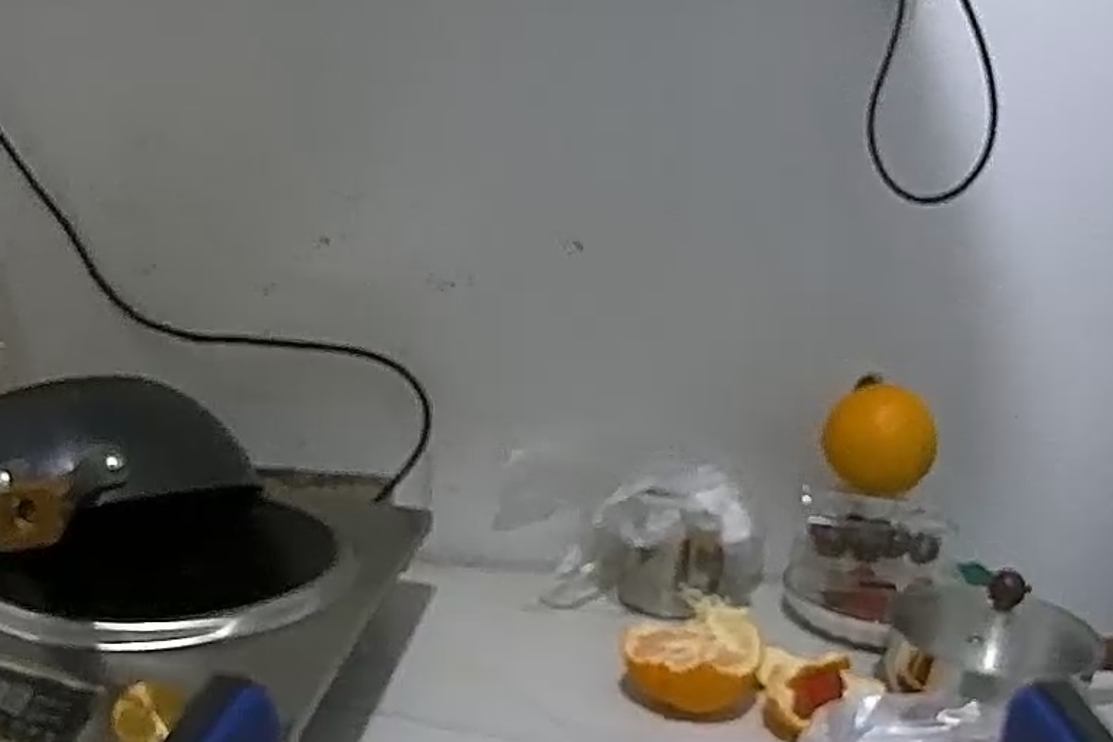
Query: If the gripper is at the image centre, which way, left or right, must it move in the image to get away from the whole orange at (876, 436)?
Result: left
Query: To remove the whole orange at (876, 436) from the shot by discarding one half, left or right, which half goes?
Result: right
